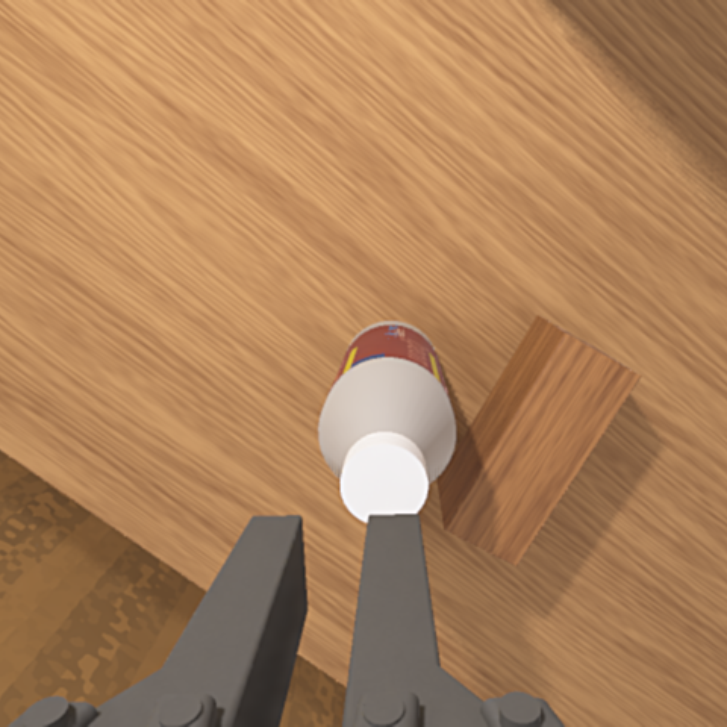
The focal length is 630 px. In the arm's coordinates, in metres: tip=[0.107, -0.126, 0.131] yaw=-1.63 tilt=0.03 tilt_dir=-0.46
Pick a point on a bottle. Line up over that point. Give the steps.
Bottle: at (385, 415)
Where the gripper would land: (369, 389)
Error right in the picture ≈ 0.006 m
Error up in the picture ≈ -0.006 m
Picture right, in the arm's axes = (cos(yaw), sin(yaw)) = (cos(-1.63), sin(-1.63)) = (-0.059, -0.998)
Picture up, in the arm's axes = (-sin(yaw), cos(yaw)) = (0.998, -0.059)
Move = error right · picture right + error up · picture up = 0.006 · (-0.059, -0.998) + (-0.006) · (0.998, -0.059) = (-0.006, -0.006) m
Goal = tip + move = (0.107, -0.126) + (-0.006, -0.006) = (0.101, -0.132) m
Distance to move = √((-0.006)² + (-0.006)²) = 0.008 m
Lined up before the move (within 0.02 m)? 0.008 < 0.02, so yes
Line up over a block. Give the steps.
Block: at (530, 439)
Where the gripper would land: (369, 389)
Error right in the picture ≈ 0.080 m
Error up in the picture ≈ -0.047 m
Picture right, in the arm's axes = (cos(yaw), sin(yaw)) = (cos(-1.63), sin(-1.63)) = (-0.059, -0.998)
Picture up, in the arm's axes = (-sin(yaw), cos(yaw)) = (0.998, -0.059)
Move = error right · picture right + error up · picture up = 0.080 · (-0.059, -0.998) + (-0.047) · (0.998, -0.059) = (-0.052, -0.077) m
Goal = tip + move = (0.107, -0.126) + (-0.052, -0.077) = (0.055, -0.203) m
Distance to move = √((-0.052)² + (-0.077)²) = 0.093 m
Lined up before the move (within 0.02 m)? 0.093 ≥ 0.02, so no
